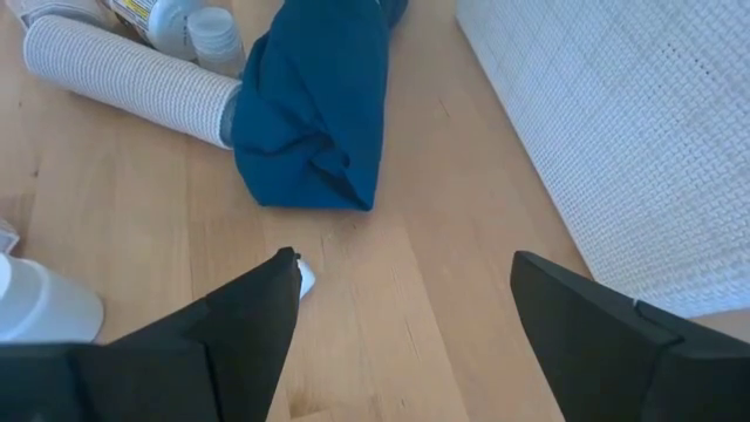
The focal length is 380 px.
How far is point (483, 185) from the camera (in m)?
0.289
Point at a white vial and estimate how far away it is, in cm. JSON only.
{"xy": [212, 28], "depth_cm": 25.7}
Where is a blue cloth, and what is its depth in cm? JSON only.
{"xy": [311, 99], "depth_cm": 21.6}
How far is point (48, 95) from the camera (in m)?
0.286
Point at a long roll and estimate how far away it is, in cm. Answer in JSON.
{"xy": [102, 66], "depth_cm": 25.2}
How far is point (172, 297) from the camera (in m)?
0.223
